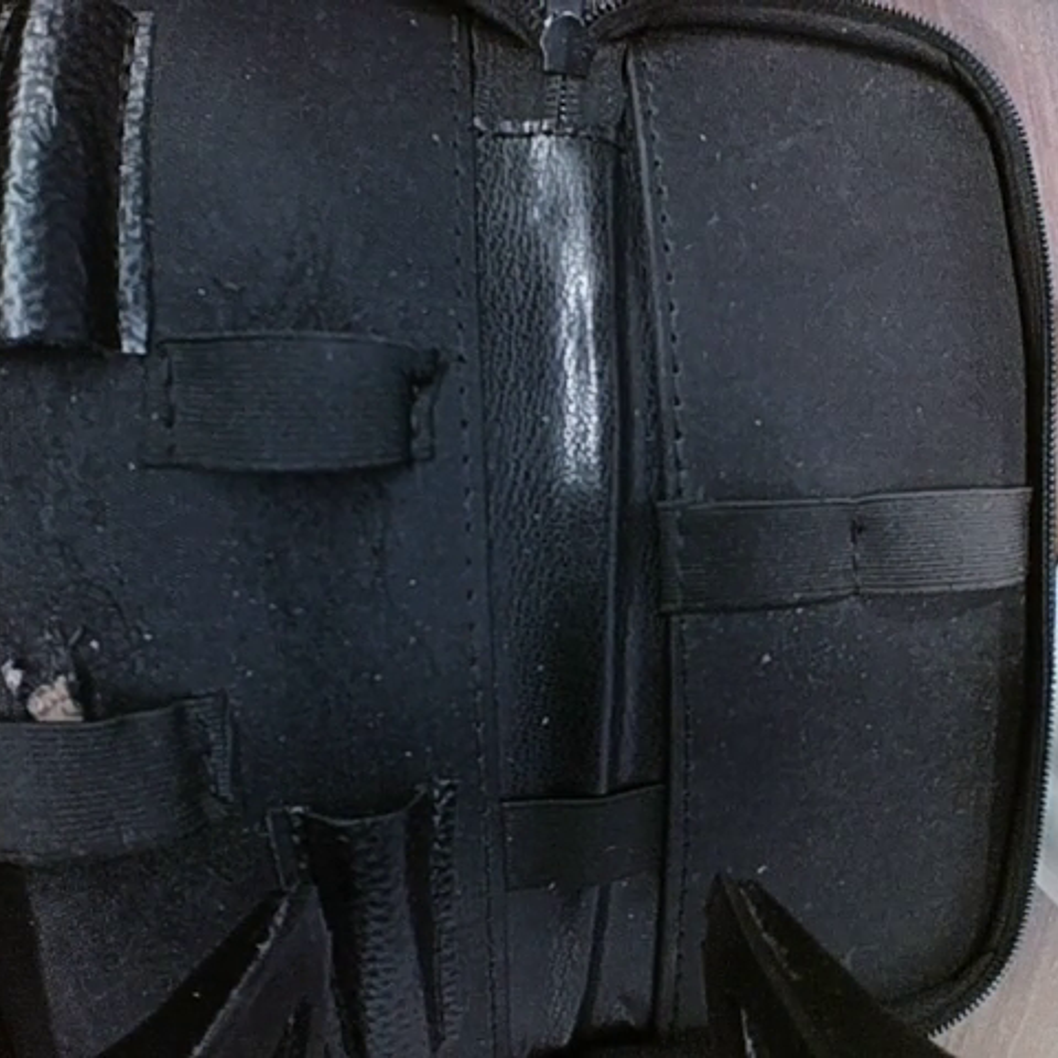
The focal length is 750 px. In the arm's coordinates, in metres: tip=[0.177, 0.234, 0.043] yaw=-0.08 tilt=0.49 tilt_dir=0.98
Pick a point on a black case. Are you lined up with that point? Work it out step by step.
Black case: at (457, 450)
Spot straight below the gripper: (481, 861)
Gap right in the picture: about -0.003 m
Gap up in the picture: about 0.065 m
Picture right, in the arm's axes = (cos(yaw), sin(yaw)) = (cos(-0.08), sin(-0.08)) = (0.997, -0.080)
Picture up, in the arm's axes = (-sin(yaw), cos(yaw)) = (0.080, 0.997)
Move = gap right * picture right + gap up * picture up = -0.003 * (0.997, -0.080) + 0.065 * (0.080, 0.997) = (0.002, 0.065) m
New position = tip + move = (0.177, 0.234) + (0.002, 0.065) = (0.179, 0.299) m
Distance to move = sqrt(0.002^2 + 0.065^2) = 0.065 m
Lined up (within 0.02 m)? 0.065 >= 0.02, so no
